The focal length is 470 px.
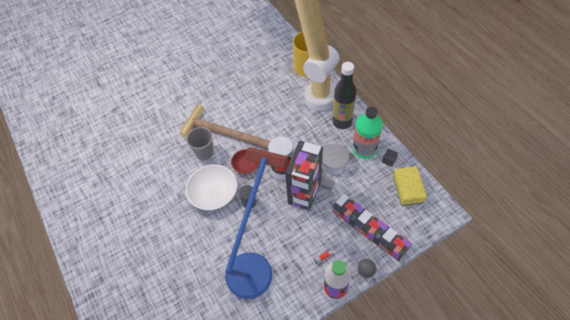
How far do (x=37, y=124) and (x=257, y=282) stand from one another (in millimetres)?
853

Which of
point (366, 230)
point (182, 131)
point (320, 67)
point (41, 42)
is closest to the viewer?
point (366, 230)

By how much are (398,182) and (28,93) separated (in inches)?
46.46

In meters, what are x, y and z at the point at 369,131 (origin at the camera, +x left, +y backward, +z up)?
(-0.219, -1.202, 0.073)

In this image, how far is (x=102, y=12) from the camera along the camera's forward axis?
1685 mm

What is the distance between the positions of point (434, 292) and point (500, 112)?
101.2cm

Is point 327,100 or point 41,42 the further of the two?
point 41,42

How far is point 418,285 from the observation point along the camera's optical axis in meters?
1.878

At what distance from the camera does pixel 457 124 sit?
2.291 m

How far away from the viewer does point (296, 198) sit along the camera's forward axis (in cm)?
119.3

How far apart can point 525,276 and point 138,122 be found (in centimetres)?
159.7

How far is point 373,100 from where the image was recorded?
7.849 feet

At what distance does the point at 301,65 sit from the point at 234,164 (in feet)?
1.263

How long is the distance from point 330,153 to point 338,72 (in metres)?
1.322

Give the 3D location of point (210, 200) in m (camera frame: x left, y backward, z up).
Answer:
(0.200, -1.252, -0.108)

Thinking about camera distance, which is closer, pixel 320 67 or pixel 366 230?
pixel 366 230

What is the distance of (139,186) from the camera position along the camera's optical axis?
1.289m

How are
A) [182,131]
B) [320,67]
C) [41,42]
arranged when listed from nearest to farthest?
[320,67], [182,131], [41,42]

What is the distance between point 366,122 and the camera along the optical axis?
1.194 metres

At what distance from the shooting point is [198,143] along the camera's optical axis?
1.332 meters

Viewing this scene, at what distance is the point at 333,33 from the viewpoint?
2663mm

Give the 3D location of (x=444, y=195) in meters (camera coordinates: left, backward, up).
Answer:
(-0.421, -1.234, -0.093)
